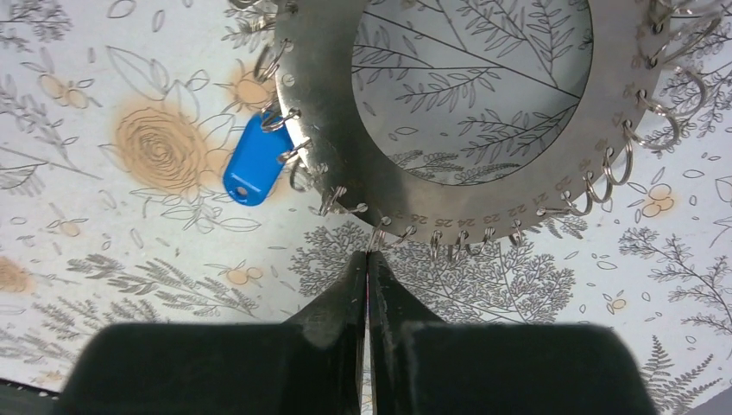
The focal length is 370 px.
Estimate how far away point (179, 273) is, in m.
0.209
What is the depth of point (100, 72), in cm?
15.1
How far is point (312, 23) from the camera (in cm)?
12.9
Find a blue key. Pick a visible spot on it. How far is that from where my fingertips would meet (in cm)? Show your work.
Where the fingertips would meet: at (367, 257), depth ≈ 14.9 cm
Blue key: at (255, 168), depth ≈ 16.7 cm
Ahead = object depth − fingertip depth = 16.7 − 14.9 = 1.8 cm
Right of the fingertips ≈ -5.0 cm
Down from the fingertips ≈ -3.8 cm
Total distance = √(ahead² + right² + down²) = √(1.8² + (-5.0)² + (-3.8)²) = 6.5 cm
